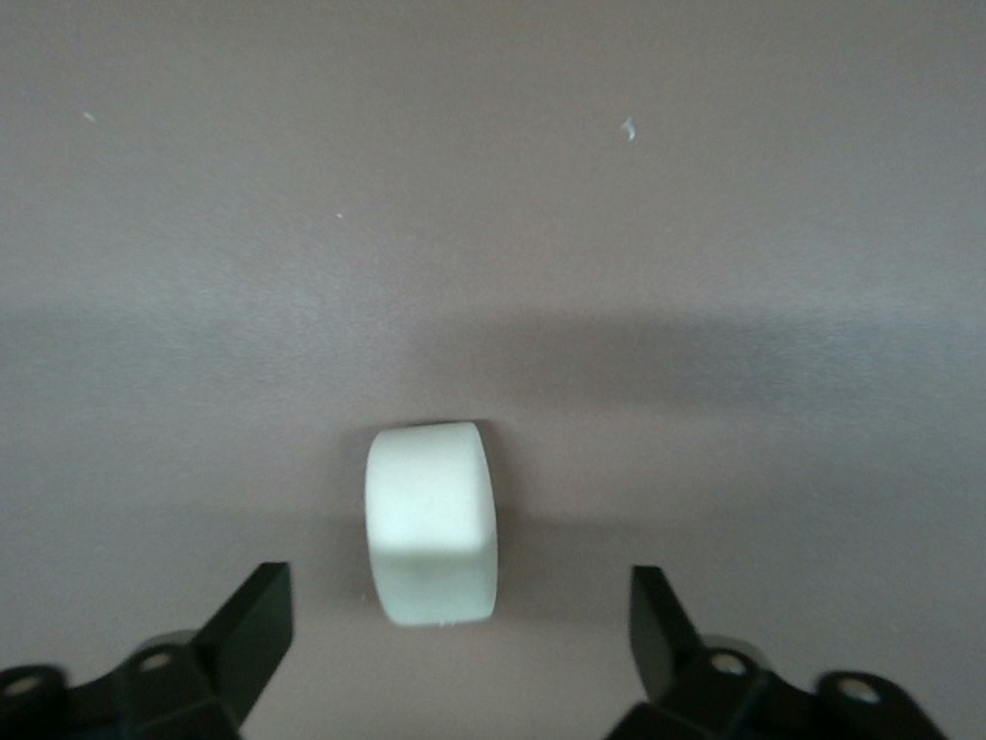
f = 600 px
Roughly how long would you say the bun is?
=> Around 59 millimetres, longest side.
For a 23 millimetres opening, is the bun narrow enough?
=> Nope.
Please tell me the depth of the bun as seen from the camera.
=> Roughly 165 millimetres from the viewpoint.
